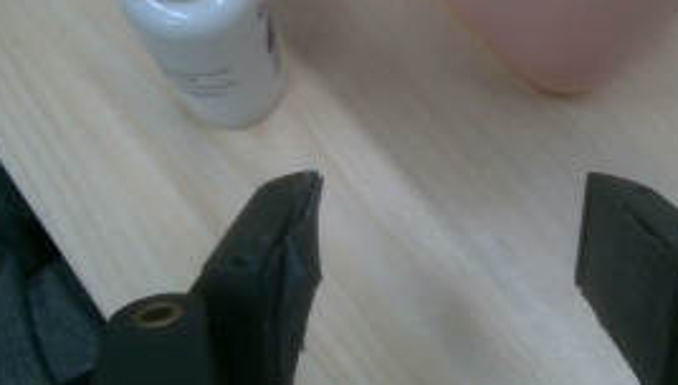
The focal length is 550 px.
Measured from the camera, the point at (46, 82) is 0.170 m away.
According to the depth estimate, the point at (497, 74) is 0.166 m from the camera.
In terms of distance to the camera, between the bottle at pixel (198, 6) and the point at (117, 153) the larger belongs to the point at (117, 153).
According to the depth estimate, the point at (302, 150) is 0.162 m from the camera.
